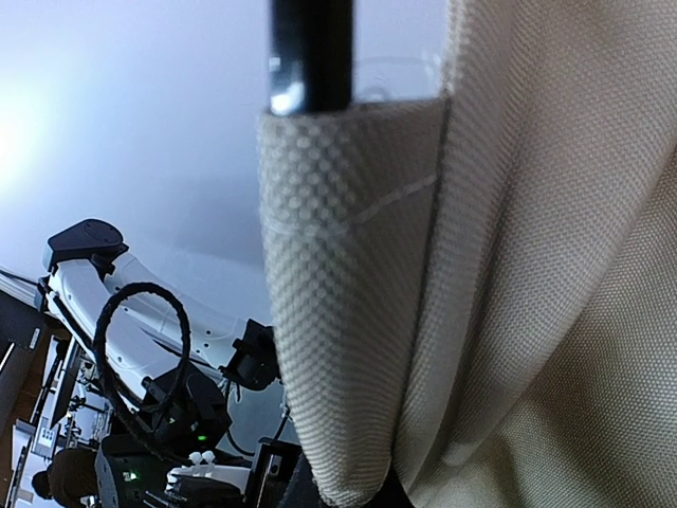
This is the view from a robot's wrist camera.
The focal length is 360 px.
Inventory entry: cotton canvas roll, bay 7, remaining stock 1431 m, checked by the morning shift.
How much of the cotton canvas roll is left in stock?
There are 1431 m of it left in stock.

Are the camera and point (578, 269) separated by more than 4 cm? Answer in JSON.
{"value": true}

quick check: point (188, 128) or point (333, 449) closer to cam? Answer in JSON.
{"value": "point (333, 449)"}

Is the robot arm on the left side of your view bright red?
No, the robot arm is white with black parts.

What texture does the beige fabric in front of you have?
It has a coarse, woven texture with a visible grid of threads.

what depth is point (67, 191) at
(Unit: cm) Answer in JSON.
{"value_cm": 54.1}

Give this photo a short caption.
Beige cloth near a white robot arm

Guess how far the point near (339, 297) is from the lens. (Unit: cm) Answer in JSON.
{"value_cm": 4.7}

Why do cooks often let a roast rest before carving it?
Resting lets the juices settle back into the meat, so less runs out when it is cut.

